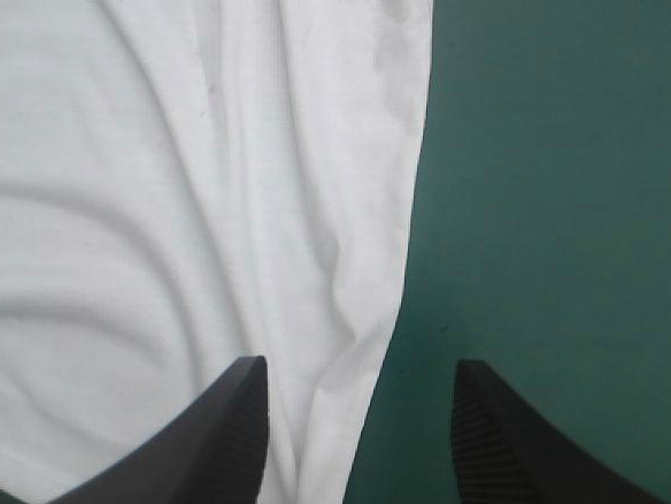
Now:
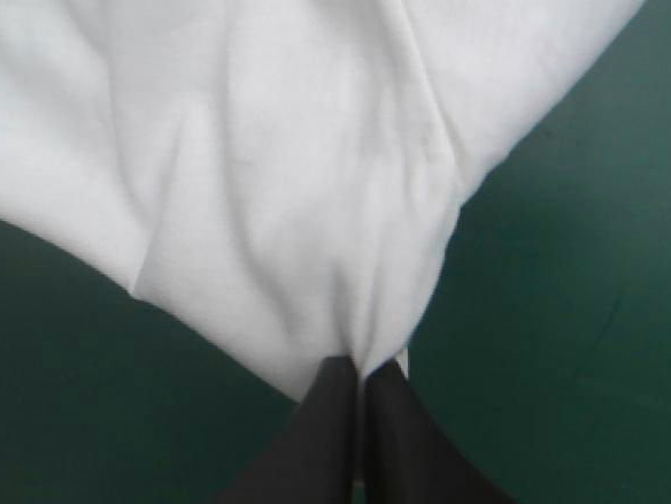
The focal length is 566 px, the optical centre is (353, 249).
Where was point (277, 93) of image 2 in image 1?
[311, 316]
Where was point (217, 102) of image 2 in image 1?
[280, 319]
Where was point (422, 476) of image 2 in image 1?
on the gripper
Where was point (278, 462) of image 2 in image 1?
on the gripper
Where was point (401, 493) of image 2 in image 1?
on the gripper
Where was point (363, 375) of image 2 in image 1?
on the gripper
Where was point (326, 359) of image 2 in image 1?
on the gripper
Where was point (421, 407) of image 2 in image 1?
on the gripper
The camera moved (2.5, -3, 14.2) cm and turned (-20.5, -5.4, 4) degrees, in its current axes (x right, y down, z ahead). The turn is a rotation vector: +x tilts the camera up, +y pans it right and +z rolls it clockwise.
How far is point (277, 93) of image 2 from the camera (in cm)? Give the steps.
Same point in image 1: (311, 316)
Lens distortion: small
With the camera's turn undone = (311, 316) rotated by (20.5, 5.4, -4) degrees = (362, 112)
Shift in x = 362 − 277 = 85 px
Pixels from centre = 362 − 353 = 9 px
Depth = (focal length × move right − pixels from centre × move ahead) / shift = (566 × 2.5 − 9 × 14.2) / 85 = (1415 − 127.8) / 85 = 1287.2 / 85 = 15.1 cm
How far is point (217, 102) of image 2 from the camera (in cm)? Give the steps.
Same point in image 1: (280, 319)
Lens distortion: small
With the camera's turn undone = (280, 319) rotated by (20.5, 5.4, -4) degrees = (331, 117)
Shift in x = 331 − 217 = 114 px
Pixels from centre = 331 − 353 = -22 px
Depth = (focal length × move right − pixels from centre × move ahead) / shift = (566 × 2.5 − (-22) × 14.2) / 114 = (1415 − (-312.4)) / 114 = 1727.4 / 114 = 15.2 cm
